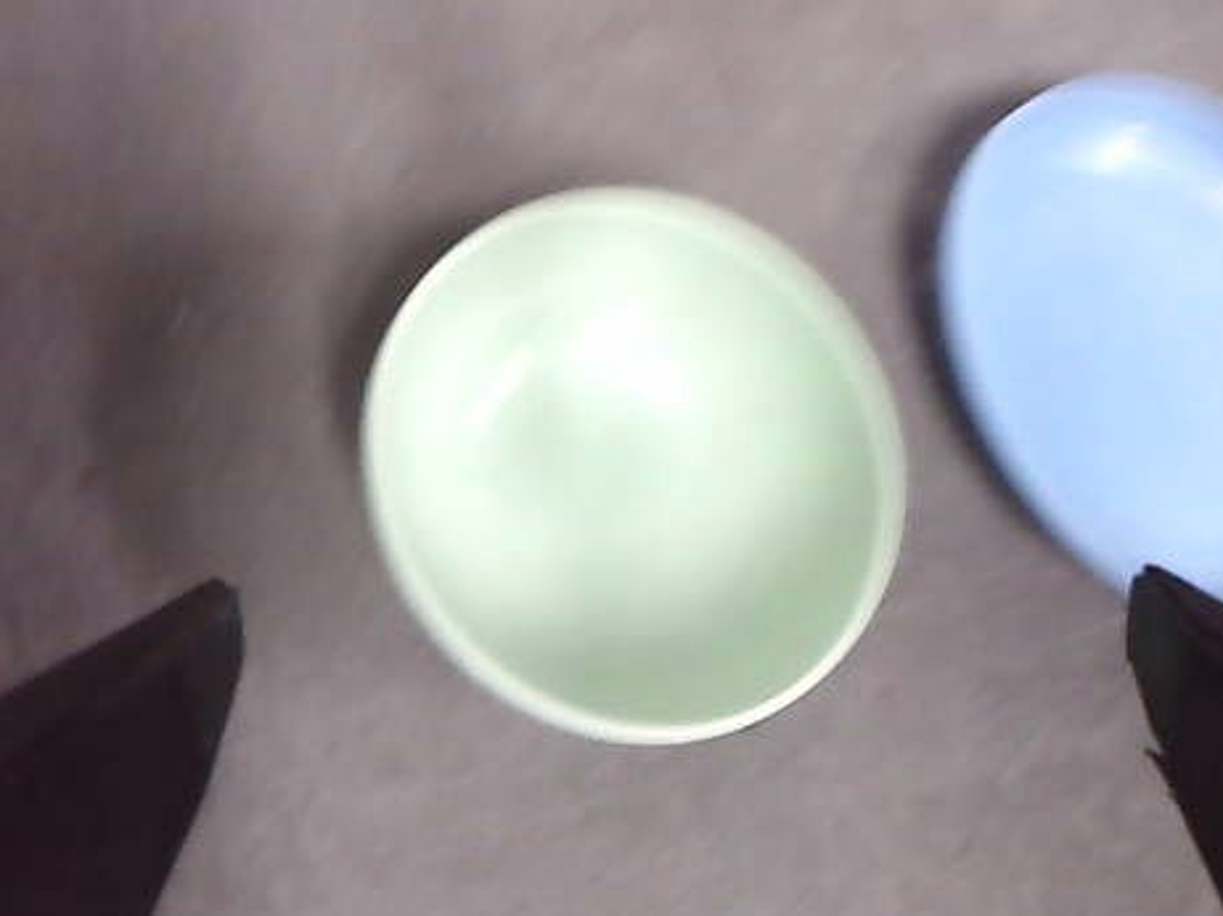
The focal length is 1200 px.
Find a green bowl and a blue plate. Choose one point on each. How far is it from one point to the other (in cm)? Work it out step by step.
Green bowl: at (636, 451), depth ≈ 34.3 cm
Blue plate: at (1184, 358), depth ≈ 43.6 cm
Offset across the image ≈ 19.5 cm
Depth offset = 43.6 - 34.3 = 9.3 cm
Distance = √(offset across the image² + depth offset²) = √(19.5² + 9.3²) = 21.6 cm
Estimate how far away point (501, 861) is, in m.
0.301
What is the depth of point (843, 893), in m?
0.330
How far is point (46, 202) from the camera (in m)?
0.315
